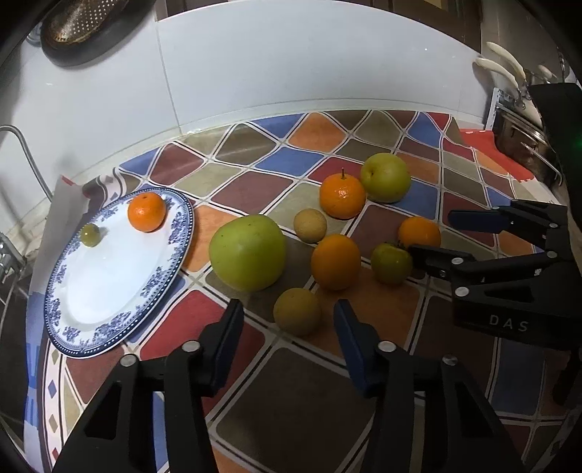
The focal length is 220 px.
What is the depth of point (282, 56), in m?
0.239
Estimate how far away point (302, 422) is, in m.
0.092
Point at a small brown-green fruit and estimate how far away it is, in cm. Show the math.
Pixel: (297, 311)
Opposite edges: (275, 302), (321, 320)
Apparent span = √((321 − 275)² + (320 − 302)²) = 49 px
Physical span ≈ 2.8 cm
Depth = focal length × physical span / apparent span = 220 × 2.8 / 49 = 12.6 cm
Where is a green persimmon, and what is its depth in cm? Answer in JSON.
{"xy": [390, 262], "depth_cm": 13.2}
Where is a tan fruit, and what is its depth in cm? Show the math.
Pixel: (310, 225)
Opposite edges: (310, 208), (310, 243)
Apparent span = 243 − 208 = 35 px
Physical span ≈ 2.7 cm
Depth = focal length × physical span / apparent span = 220 × 2.7 / 35 = 17.0 cm
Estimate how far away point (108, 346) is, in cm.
11.0
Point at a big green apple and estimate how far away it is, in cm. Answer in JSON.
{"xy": [247, 252], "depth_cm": 12.5}
